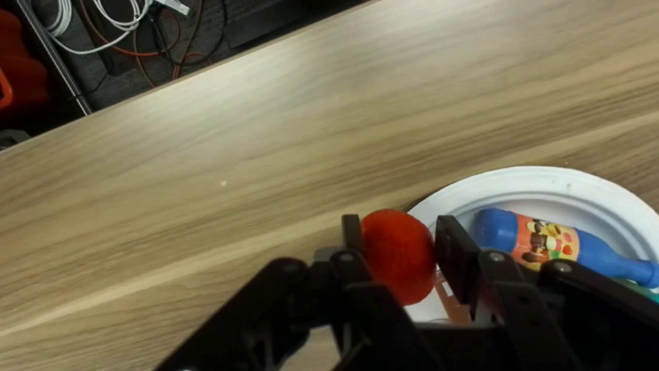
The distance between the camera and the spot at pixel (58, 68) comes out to 1231 mm.
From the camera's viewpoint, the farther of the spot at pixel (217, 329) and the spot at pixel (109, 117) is the spot at pixel (109, 117).
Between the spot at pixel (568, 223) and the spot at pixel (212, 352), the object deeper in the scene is the spot at pixel (568, 223).
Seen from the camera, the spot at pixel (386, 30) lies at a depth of 234 mm.
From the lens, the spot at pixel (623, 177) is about 246 mm away.
